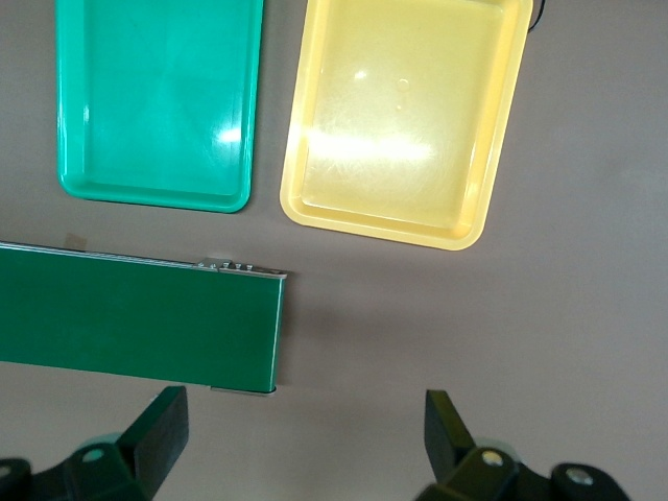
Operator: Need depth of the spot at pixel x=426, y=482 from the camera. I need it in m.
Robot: 0.607m
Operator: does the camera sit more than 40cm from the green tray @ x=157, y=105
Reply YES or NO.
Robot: YES
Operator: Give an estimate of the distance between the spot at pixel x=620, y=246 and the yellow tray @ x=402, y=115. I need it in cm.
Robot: 34.6cm
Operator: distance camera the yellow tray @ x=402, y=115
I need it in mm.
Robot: 523mm
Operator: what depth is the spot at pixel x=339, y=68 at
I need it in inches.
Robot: 20.3in
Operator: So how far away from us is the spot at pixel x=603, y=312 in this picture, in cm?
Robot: 55.9cm
